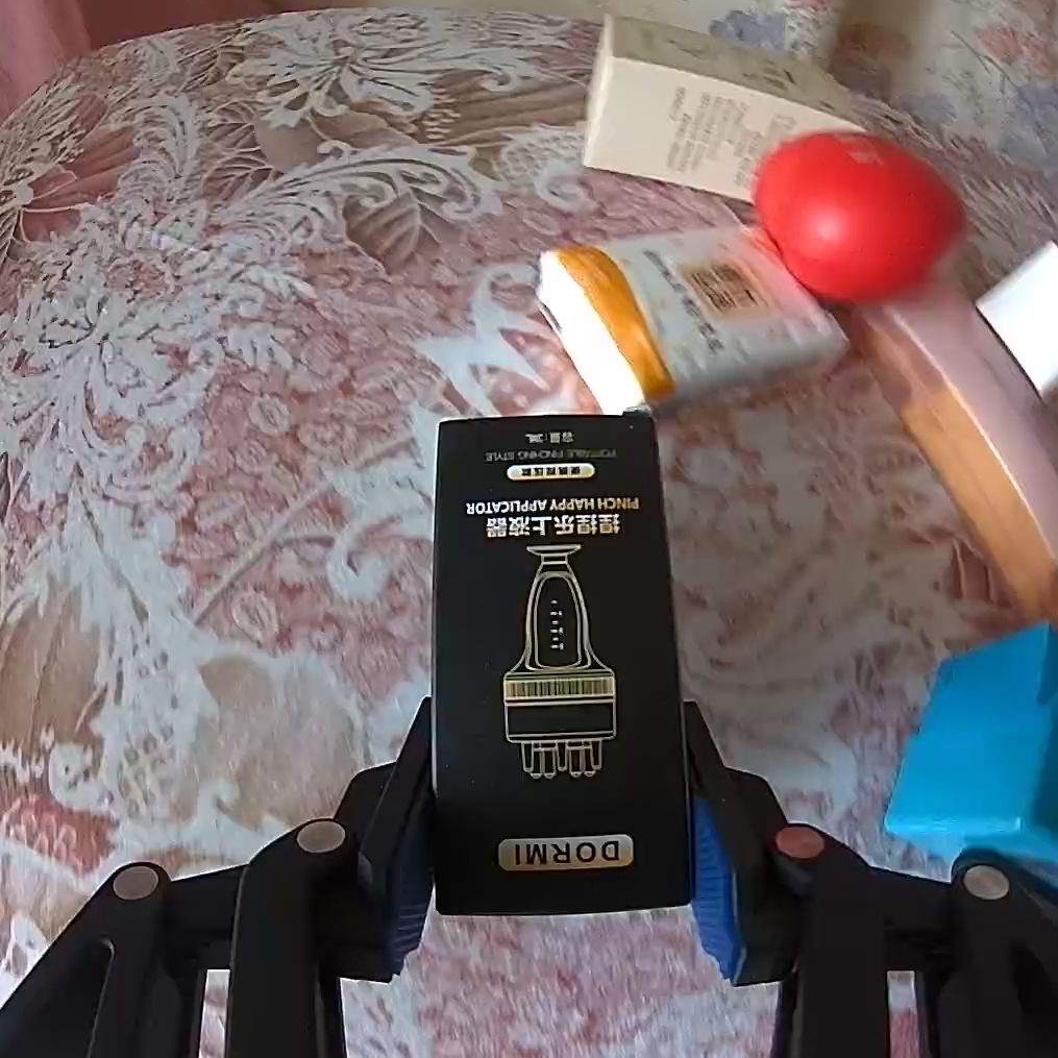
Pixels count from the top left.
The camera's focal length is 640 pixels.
To pick up the black box at 558,704, how wide is it across?

Around 3.7 cm, I'd say.

Which object has the greater depth, the black box at 558,704 or the red cap at 859,219?

Farther: the red cap

Compare the depth of the floral bedspread at 100,586 and the small white box at 691,111. Which is farther?

The small white box is more distant.

